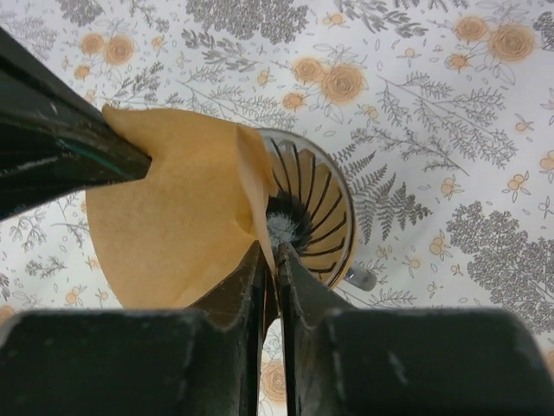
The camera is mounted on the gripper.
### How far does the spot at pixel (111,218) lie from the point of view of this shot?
6.2 inches

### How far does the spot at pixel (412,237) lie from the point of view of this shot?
13.0 inches

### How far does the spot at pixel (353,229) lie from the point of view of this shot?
7.2 inches

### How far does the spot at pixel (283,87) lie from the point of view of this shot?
14.8 inches

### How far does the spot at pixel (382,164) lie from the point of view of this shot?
13.6 inches

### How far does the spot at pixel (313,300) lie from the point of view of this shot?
3.3 inches

